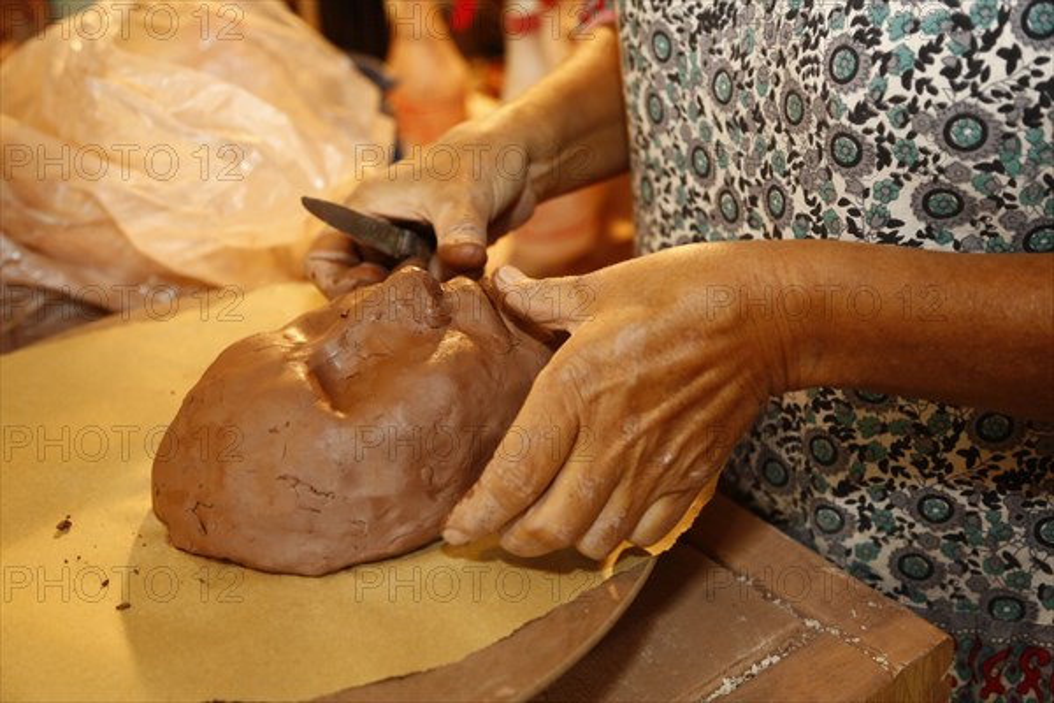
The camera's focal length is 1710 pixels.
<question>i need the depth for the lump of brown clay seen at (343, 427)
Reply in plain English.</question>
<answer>The depth of the lump of brown clay seen at (343, 427) is 73.8 cm.</answer>
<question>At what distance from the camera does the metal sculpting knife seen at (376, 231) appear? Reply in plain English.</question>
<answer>From where the picture was taken, the metal sculpting knife seen at (376, 231) is about 86.8 cm away.</answer>
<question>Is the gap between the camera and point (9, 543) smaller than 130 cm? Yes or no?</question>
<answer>yes</answer>
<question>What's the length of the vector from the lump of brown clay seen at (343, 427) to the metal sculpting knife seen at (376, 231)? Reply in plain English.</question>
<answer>Straight-line distance, the lump of brown clay seen at (343, 427) to the metal sculpting knife seen at (376, 231): 16.1 cm.</answer>
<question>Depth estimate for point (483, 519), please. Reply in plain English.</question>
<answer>From the viewpoint of this photo, point (483, 519) is 70.9 cm away.</answer>
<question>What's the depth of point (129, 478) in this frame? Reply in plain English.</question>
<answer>Point (129, 478) is at a depth of 81.0 cm.</answer>
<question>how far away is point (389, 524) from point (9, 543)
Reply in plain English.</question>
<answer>The real-world distance between point (9, 543) and point (389, 524) is approximately 17.4 cm.</answer>
